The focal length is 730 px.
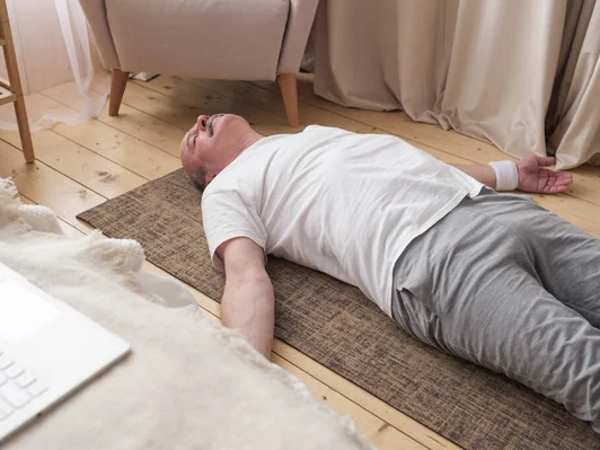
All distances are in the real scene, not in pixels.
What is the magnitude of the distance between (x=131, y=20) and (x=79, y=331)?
1.81m

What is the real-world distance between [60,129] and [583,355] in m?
1.92

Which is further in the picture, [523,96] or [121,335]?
[523,96]

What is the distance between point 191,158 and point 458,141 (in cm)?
103

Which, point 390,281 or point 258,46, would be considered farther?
point 258,46

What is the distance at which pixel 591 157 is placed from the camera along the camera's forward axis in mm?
2350

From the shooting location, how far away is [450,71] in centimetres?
255

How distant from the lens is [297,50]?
2.46m

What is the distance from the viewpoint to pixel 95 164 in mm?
2327

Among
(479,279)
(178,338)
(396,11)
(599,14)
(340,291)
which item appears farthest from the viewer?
(396,11)

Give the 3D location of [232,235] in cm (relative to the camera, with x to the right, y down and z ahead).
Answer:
(-15, 2, 163)

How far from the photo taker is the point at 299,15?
2.38m

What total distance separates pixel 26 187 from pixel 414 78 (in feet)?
4.48

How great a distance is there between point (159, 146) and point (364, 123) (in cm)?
74

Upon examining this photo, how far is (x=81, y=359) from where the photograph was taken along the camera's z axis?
0.70 meters

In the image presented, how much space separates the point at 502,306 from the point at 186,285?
0.77 m

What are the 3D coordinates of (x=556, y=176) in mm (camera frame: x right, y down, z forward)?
(760, -144, 2169)

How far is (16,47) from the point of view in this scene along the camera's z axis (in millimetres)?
2681

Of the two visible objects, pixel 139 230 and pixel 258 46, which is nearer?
pixel 139 230

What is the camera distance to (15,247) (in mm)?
892

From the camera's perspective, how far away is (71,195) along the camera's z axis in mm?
2147

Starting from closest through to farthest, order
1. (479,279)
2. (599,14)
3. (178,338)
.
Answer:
(178,338)
(479,279)
(599,14)

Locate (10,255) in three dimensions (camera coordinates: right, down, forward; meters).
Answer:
(-0.34, 0.04, 0.85)
